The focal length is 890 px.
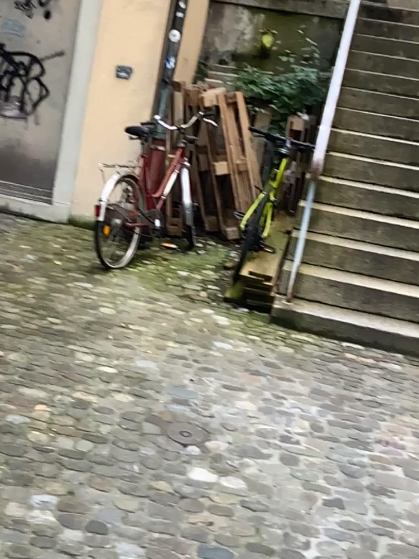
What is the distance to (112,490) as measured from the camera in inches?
120

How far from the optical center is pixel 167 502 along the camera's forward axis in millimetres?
3026

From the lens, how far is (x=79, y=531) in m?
2.75

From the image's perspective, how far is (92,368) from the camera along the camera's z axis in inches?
159

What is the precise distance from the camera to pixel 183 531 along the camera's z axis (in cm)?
287

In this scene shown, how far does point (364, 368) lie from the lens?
15.6 feet

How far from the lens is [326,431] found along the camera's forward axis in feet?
12.6

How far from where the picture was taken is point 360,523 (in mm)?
3126
